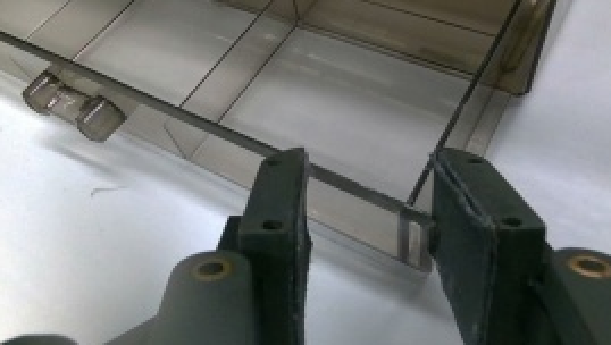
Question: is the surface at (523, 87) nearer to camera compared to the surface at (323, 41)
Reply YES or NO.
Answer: YES

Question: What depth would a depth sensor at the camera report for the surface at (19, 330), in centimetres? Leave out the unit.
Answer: 13.5

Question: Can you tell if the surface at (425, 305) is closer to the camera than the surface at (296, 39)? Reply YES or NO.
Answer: YES

